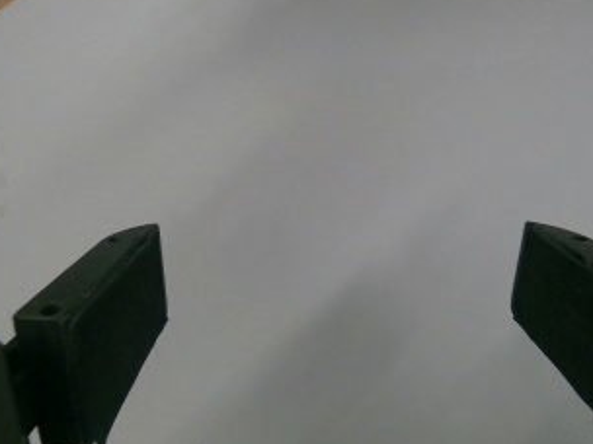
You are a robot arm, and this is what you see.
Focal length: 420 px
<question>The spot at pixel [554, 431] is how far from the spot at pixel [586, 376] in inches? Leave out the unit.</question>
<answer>2.1</answer>
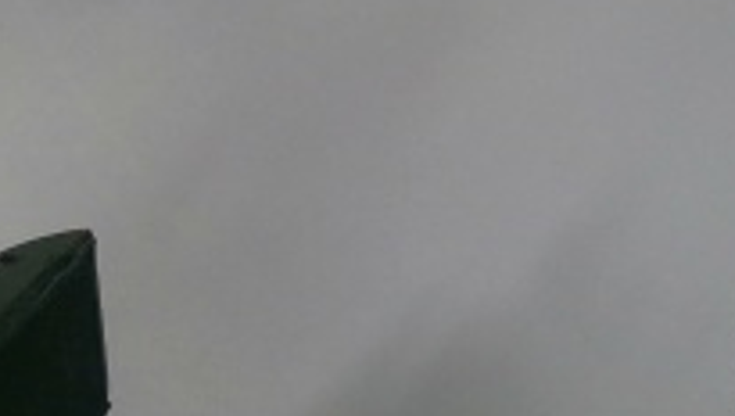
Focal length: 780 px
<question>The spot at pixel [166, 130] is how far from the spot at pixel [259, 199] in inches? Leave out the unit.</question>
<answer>1.2</answer>
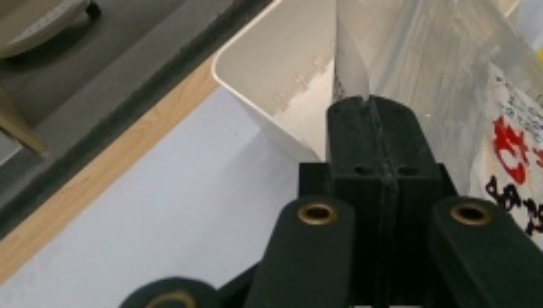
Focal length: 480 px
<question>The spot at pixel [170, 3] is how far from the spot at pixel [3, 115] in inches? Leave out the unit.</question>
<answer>26.1</answer>
